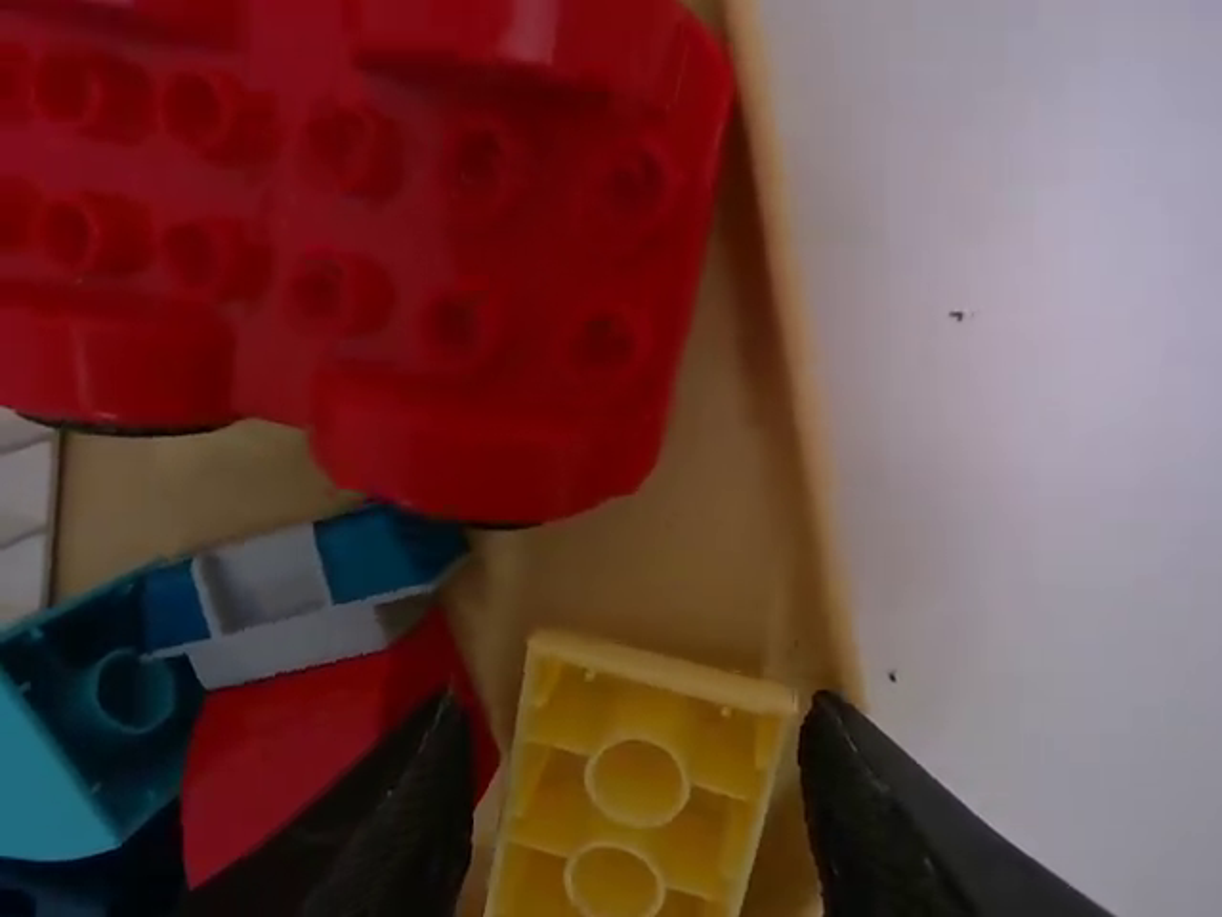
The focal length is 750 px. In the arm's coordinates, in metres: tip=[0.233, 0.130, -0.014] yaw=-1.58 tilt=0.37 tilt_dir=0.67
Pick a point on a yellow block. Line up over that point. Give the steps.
Yellow block: at (640, 788)
Going straight down, the gripper lands at: (633, 731)
Gap right in the picture ≈ 0.001 m
Gap up in the picture ≈ -0.007 m
Picture right, in the arm's axes = (cos(yaw), sin(yaw)) = (cos(-1.58), sin(-1.58)) = (-0.009, -1.000)
Picture up, in the arm's axes = (-sin(yaw), cos(yaw)) = (1.000, -0.009)
Move = gap right × picture right + gap up × picture up = 0.001 × (-0.009, -1.000) + (-0.007) × (1.000, -0.009) = (-0.007, -0.001) m
Goal = tip + move = (0.233, 0.130) + (-0.007, -0.001) = (0.226, 0.129) m
Length of the move = √((-0.007)² + (-0.001)²) = 0.007 m
Lined up before moving (within 0.02 m)? 0.007 < 0.02, so yes
